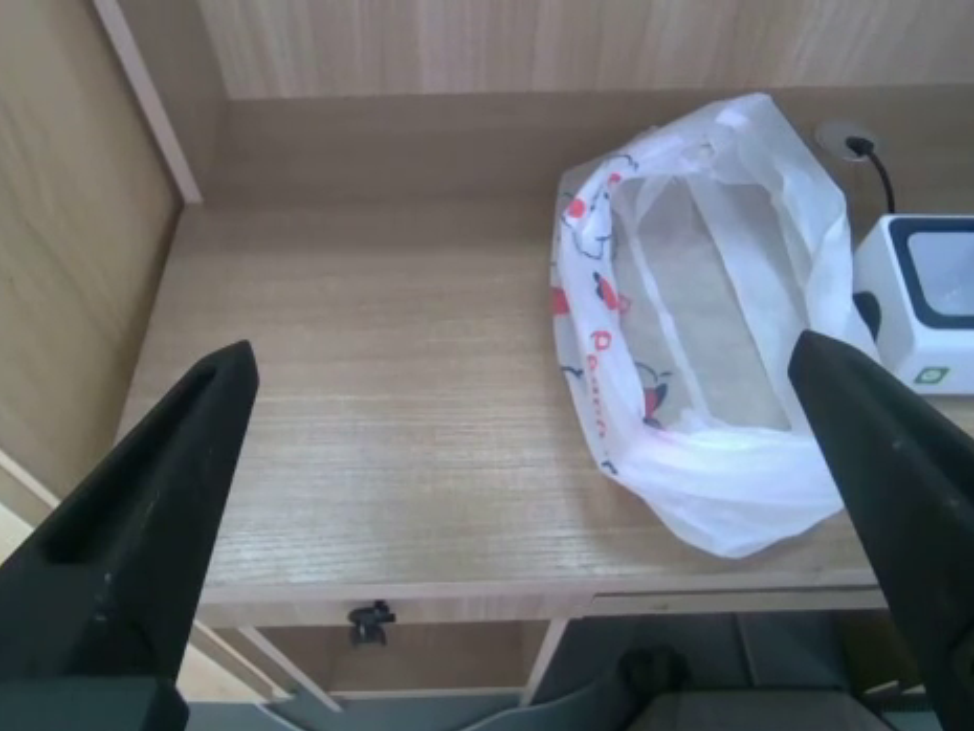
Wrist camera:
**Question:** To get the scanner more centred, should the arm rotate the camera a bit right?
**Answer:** yes

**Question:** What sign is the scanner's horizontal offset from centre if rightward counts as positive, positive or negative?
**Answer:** positive

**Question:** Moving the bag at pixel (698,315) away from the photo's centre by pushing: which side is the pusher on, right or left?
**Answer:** left

